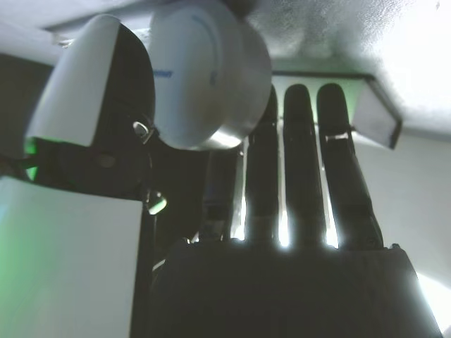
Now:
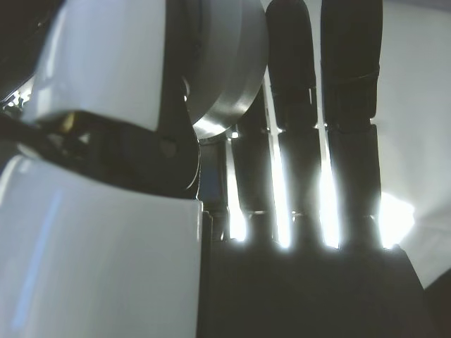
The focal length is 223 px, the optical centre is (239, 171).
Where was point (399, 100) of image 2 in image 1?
[441, 212]
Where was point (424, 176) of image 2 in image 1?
out of view
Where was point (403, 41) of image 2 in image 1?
[438, 168]
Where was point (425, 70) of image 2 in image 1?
out of view
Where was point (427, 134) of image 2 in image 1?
out of view
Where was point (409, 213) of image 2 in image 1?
out of view
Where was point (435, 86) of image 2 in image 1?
out of view
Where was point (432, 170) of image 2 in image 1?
out of view
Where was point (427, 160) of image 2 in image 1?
out of view
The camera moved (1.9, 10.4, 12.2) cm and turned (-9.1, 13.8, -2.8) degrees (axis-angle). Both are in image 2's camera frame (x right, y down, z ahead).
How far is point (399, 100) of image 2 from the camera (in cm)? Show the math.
Same point in image 1: (441, 212)
Lens distortion: too large to triangulate
Depth by eye ≈ 26.0 cm
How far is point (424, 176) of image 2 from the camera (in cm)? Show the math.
Same point in image 1: out of view, so can't triangulate
Depth by eye ≈ 26.1 cm
